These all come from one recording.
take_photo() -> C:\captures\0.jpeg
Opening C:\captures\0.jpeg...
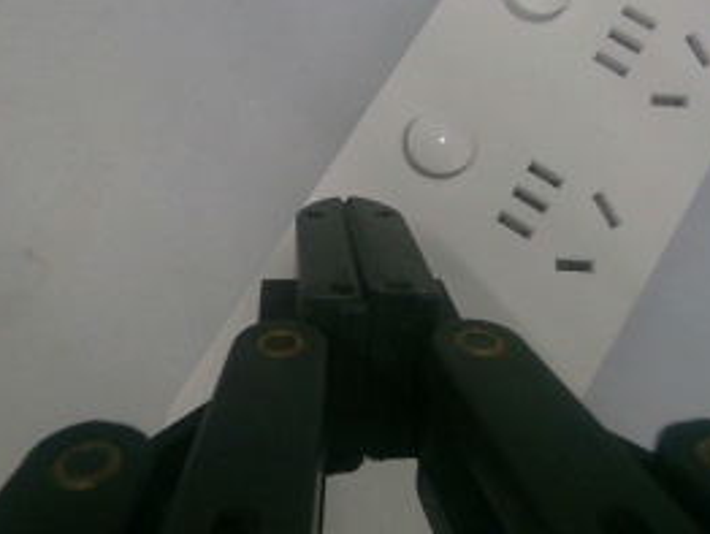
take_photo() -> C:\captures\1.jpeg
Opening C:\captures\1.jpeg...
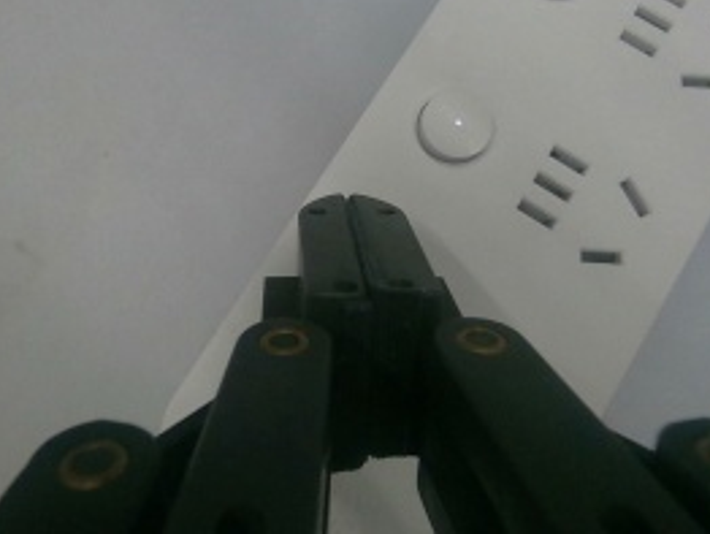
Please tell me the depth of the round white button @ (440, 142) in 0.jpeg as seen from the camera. roughly 12.3 centimeters
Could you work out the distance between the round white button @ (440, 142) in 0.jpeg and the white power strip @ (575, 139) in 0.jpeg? roughly 2.9 centimeters
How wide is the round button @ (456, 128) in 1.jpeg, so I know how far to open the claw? roughly 1.5 centimeters
